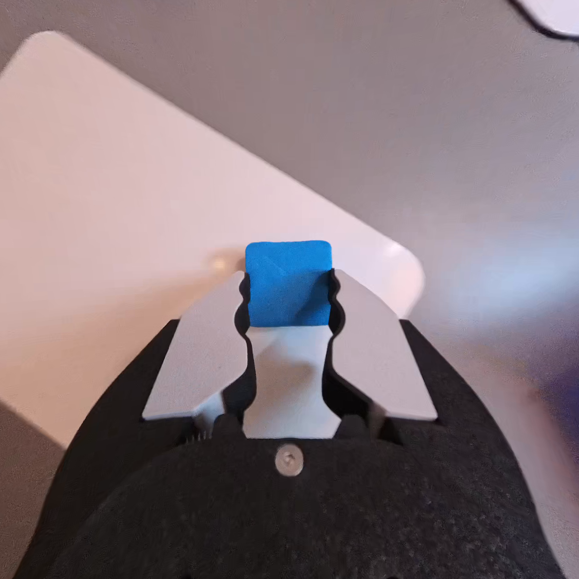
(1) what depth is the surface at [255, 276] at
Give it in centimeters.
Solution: Somewhere near 13.7 centimeters.
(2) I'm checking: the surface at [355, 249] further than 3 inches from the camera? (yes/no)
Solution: yes
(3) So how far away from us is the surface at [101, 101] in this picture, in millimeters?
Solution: Depth: 170 millimeters.
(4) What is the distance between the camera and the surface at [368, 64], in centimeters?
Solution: Estimated at 16.9 centimeters.
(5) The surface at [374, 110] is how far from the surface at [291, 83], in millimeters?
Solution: 61 millimeters or so.
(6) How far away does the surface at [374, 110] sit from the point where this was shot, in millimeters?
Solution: It's about 167 millimeters away.
